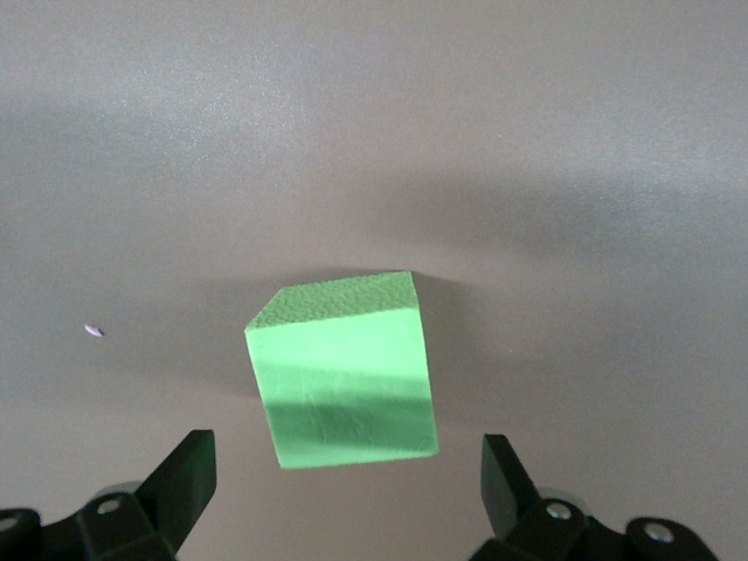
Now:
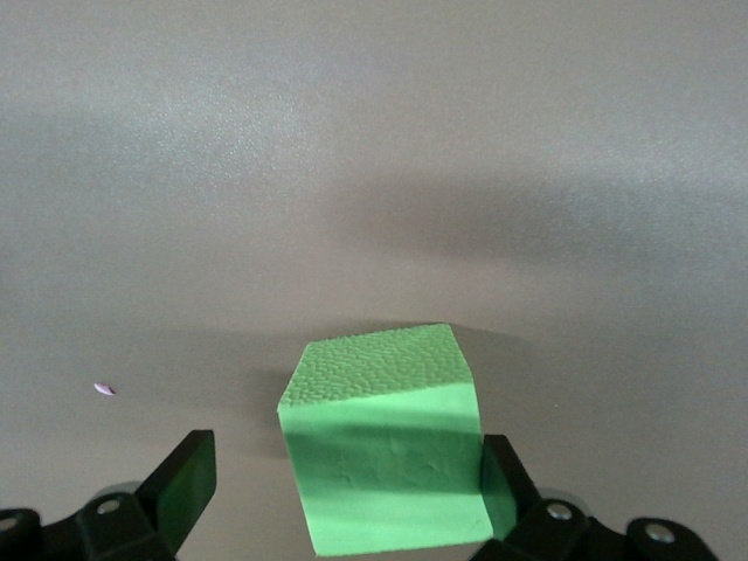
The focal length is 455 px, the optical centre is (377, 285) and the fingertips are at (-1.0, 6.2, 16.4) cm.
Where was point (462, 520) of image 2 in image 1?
[411, 438]
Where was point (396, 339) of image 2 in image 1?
[360, 282]
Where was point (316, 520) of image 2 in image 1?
[280, 438]
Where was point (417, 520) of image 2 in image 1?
[371, 437]
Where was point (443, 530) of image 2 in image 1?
[394, 446]
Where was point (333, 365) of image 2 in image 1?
[300, 301]
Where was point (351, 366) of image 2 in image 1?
[315, 301]
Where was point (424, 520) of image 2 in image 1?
[377, 437]
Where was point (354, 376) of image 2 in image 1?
[316, 307]
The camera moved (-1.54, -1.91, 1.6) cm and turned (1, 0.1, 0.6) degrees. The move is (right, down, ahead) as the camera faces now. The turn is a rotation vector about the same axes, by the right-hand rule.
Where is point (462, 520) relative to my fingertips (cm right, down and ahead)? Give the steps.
In image 1: (411, 438)
Lens distortion: small
With the camera's turn undone = (411, 438) rotated by (-1, -0.1, -0.6) degrees = (412, 447)
Parallax in y = 447 - 520 = -73 px
Pixels from centre = 447 - 285 = 162 px
Depth = (focal length * move down - pixels from centre * move ahead) / parallax = (455 * (-1.91) - 162 * 1.6) / (-73) = (-869.05 - 259.2) / (-73) = -1128.25 / (-73) = 15.5 cm
Right of the camera = (x - centre x) * depth / focal length = (462 - 377) * 15.5 / 455 = 2.9 cm
Down from the camera = (y - centre y) * depth / focal length = (520 - 285) * 15.5 / 455 = 8.0 cm
Offset = (right, down, depth) - fingertips = (2.9, 8.0, 15.5) - (-1.0, 6.2, 16.4) = (3.9, 1.8, -0.9) cm
Is that point where the fingertips would close? no
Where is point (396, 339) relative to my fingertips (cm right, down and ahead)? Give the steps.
In image 1: (360, 282)
Lens distortion: small
With the camera's turn undone = (360, 282) rotated by (-1, -0.1, -0.6) degrees = (359, 290)
Parallax in y = 290 - 339 = -49 px
Pixels from centre = 290 - 285 = 5 px
Depth = (focal length * move down - pixels from centre * move ahead) / parallax = (455 * (-1.91) - 5 * 1.6) / (-49) = (-869.05 - 8) / (-49) = -877.05 / (-49) = 17.9 cm
Right of the camera = (x - centre x) * depth / focal length = (396 - 377) * 17.9 / 455 = 0.7 cm
Down from the camera = (y - centre y) * depth / focal length = (339 - 285) * 17.9 / 455 = 2.1 cm
Offset = (right, down, depth) - fingertips = (0.7, 2.1, 17.9) - (-1.0, 6.2, 16.4) = (1.7, -4.1, 1.5) cm
Is that point where the fingertips would close? no
